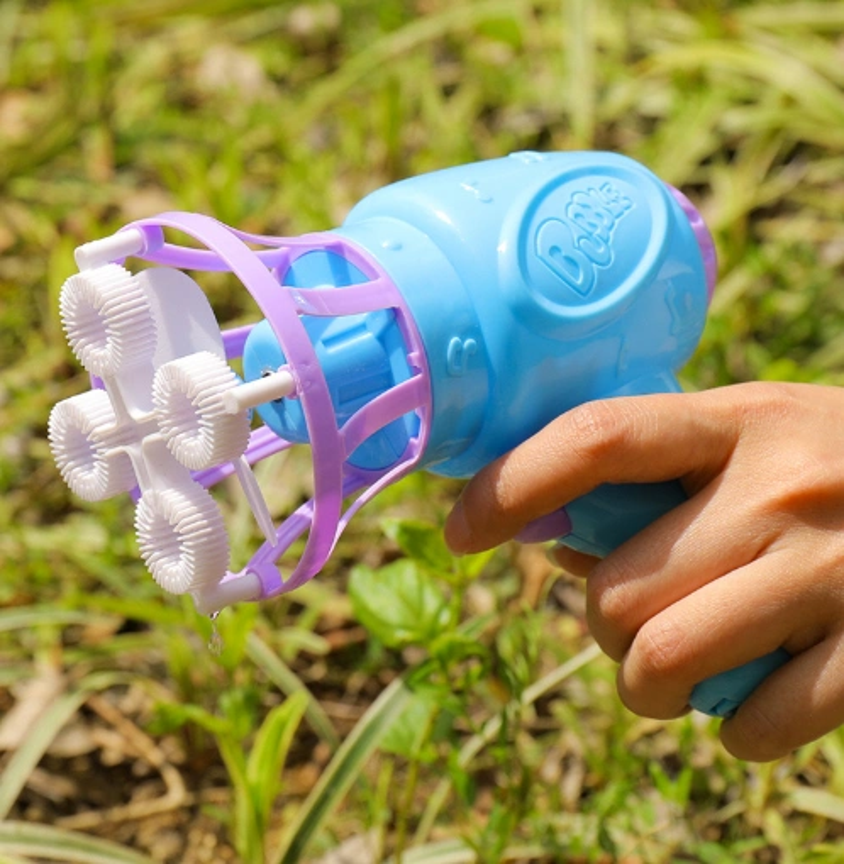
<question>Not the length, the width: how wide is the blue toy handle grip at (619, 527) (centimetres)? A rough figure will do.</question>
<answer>~3 cm</answer>
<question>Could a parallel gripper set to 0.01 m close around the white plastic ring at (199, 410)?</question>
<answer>No</answer>
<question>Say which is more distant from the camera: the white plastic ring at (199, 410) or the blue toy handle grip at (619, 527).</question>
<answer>The blue toy handle grip</answer>
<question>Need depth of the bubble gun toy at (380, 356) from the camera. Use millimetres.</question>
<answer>~466 mm</answer>
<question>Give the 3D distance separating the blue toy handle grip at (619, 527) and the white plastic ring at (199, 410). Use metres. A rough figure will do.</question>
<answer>~0.13 m</answer>
